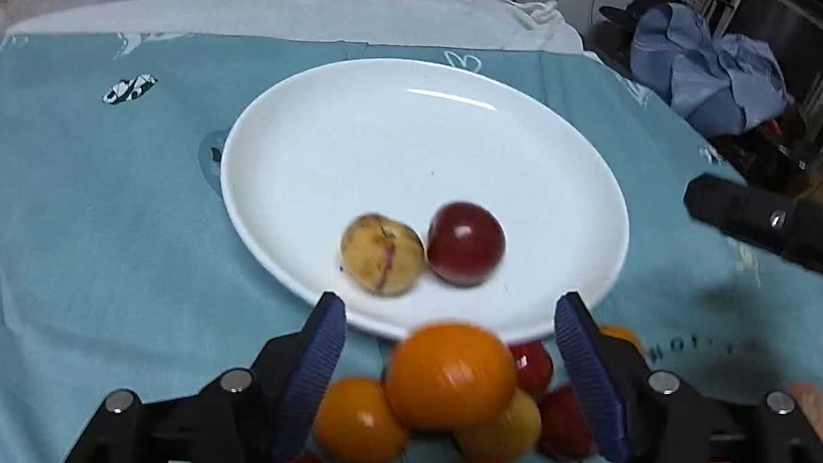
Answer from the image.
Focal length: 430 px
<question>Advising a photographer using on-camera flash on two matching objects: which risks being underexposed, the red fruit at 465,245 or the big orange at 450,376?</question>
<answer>the red fruit</answer>
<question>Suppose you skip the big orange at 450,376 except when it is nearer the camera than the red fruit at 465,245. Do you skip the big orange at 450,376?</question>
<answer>no</answer>
